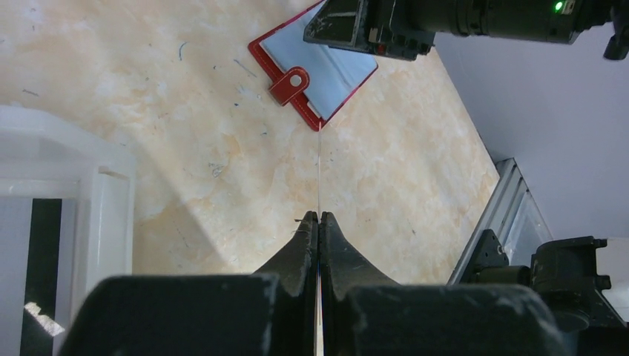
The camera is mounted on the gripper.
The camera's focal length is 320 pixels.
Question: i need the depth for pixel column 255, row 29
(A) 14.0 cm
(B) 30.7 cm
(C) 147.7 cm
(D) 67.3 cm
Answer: (B)

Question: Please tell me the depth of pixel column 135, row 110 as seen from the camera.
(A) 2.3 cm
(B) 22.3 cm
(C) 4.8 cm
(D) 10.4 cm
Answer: (B)

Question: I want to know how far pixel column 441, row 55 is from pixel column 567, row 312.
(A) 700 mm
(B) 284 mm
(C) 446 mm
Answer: (C)

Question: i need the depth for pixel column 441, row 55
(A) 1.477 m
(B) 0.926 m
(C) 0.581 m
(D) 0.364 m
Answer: (C)

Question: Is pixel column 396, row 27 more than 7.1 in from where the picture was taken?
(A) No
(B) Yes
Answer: (B)

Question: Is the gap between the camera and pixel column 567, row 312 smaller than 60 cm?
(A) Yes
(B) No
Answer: (A)

